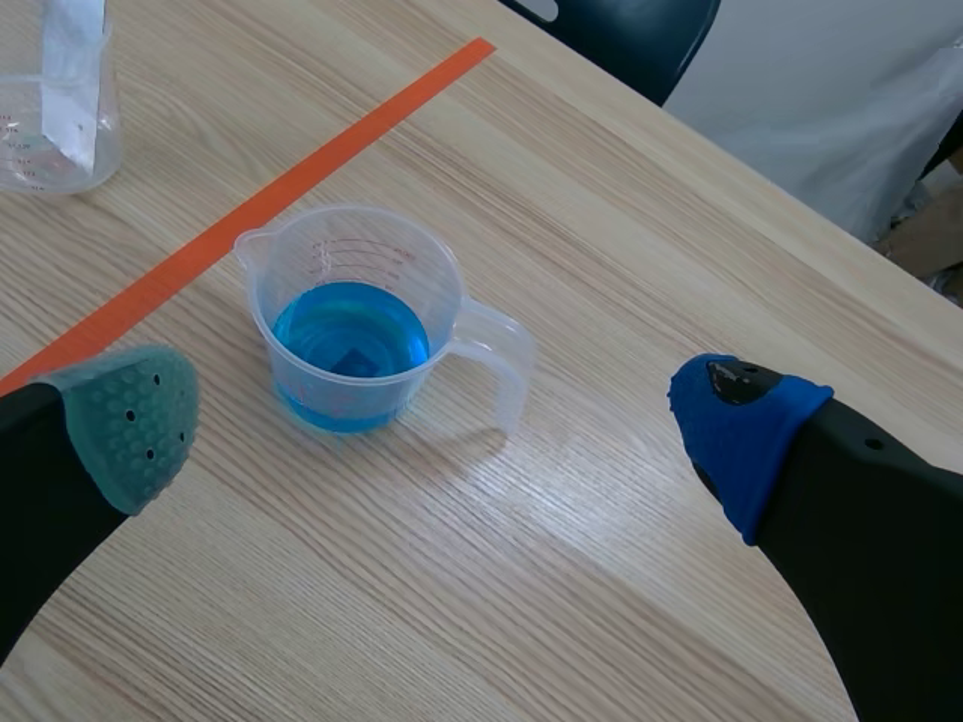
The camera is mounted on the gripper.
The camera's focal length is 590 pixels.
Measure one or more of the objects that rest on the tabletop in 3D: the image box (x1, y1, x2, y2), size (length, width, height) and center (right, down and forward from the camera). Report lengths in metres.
1. clear plastic measuring cup: [235, 206, 536, 433]; [0.131, 0.089, 0.084]; [-0.045, -0.013, 0.296] m

